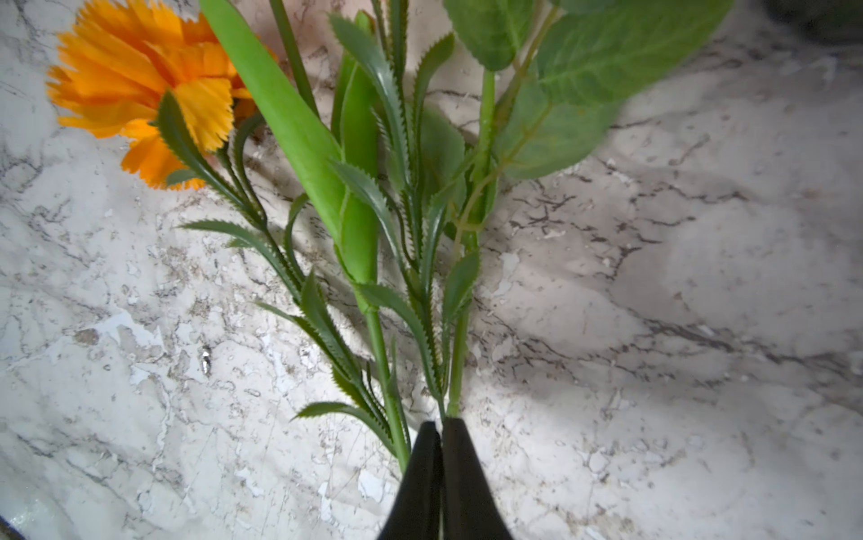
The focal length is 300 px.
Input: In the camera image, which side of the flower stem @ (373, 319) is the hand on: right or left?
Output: Right.
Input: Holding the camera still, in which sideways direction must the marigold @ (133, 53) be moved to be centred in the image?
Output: Right.
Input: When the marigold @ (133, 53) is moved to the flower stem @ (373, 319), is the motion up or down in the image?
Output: Down.
